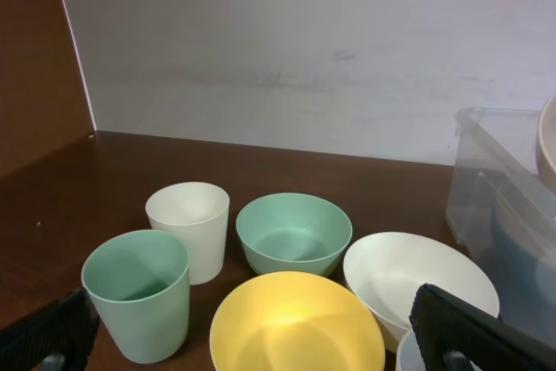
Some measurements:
Turning the picture 90 degrees anticlockwise into portrait, which half would hold the white bowl at pixel <394, 261>, the bottom or top?
1) bottom
2) top
-> 2
If one arm comes in from the left edge of the photo and another from the right, which arm is nearer to the white bowl at pixel <394, 261>, left or right?
1) right
2) left
-> 1
